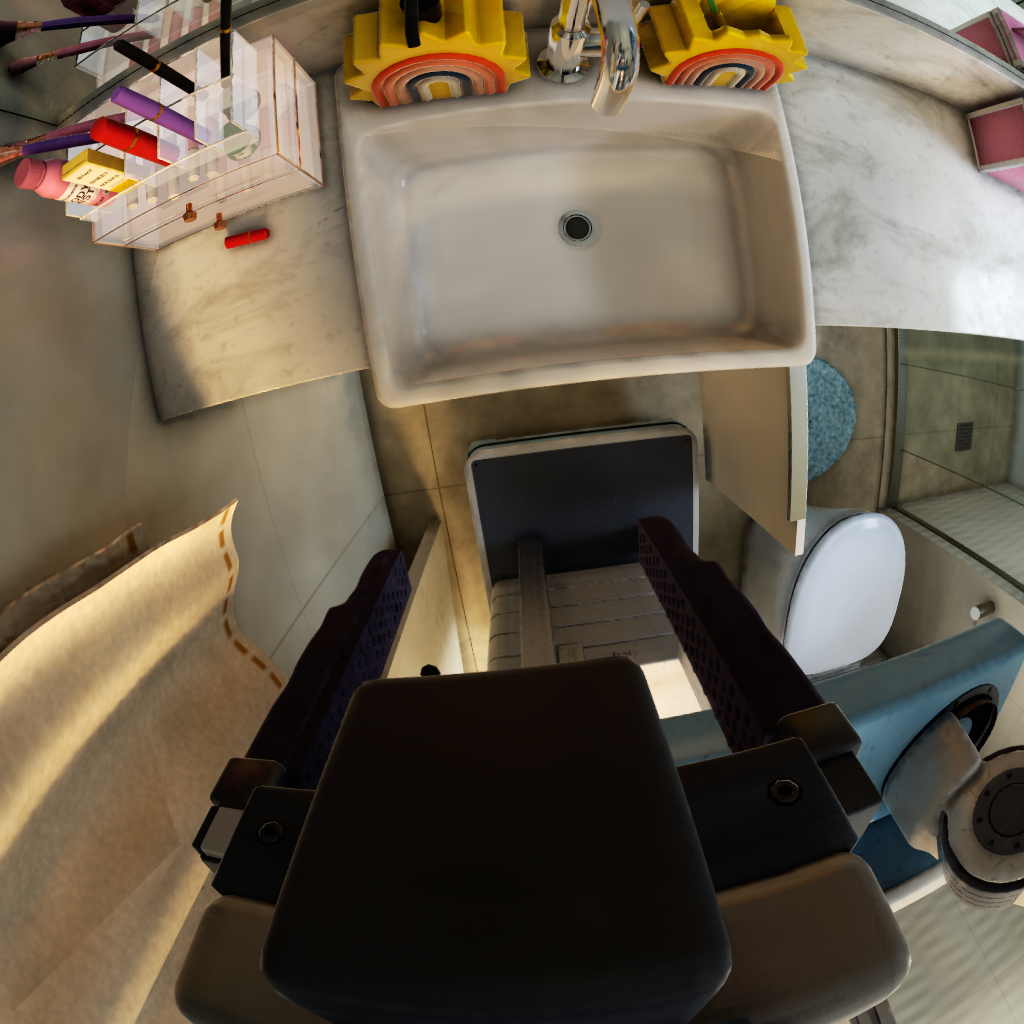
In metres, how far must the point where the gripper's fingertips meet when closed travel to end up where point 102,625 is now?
0.344

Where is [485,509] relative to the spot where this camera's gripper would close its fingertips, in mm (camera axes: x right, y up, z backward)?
(-66, 21, -985)

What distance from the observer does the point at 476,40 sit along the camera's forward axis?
256 millimetres

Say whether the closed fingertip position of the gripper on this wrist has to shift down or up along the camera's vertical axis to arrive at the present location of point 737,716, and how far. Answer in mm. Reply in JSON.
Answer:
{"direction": "down", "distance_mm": 24}

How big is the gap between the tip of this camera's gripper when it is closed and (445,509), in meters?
1.236

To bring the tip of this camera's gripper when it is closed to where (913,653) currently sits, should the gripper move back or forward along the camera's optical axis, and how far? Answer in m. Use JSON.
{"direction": "forward", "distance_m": 0.101}

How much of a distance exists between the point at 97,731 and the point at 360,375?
1136mm

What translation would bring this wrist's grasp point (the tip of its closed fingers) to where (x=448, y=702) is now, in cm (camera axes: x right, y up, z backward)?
(-1.0, -0.3, 12.3)

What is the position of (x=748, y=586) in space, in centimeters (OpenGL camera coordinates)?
(75.0, -23.6, -142.2)

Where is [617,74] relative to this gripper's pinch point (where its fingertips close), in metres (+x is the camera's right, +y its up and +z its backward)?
(0.058, 0.269, -0.032)

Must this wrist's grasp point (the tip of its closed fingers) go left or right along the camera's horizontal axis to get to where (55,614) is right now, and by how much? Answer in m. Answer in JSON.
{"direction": "left", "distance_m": 0.308}

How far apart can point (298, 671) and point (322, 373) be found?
1.381ft

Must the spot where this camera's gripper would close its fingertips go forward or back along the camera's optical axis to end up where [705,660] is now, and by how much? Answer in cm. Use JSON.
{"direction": "back", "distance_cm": 6.7}

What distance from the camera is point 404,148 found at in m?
0.414

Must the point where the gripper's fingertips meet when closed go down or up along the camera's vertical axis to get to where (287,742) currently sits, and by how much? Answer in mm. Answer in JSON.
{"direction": "down", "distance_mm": 29}

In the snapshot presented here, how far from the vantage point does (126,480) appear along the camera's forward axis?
41.0 centimetres

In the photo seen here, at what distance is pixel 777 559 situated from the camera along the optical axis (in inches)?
45.94

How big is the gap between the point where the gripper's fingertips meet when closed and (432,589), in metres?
1.052

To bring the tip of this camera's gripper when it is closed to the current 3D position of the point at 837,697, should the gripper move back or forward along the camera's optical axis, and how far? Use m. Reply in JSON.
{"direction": "forward", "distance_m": 0.089}

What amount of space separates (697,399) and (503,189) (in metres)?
0.953
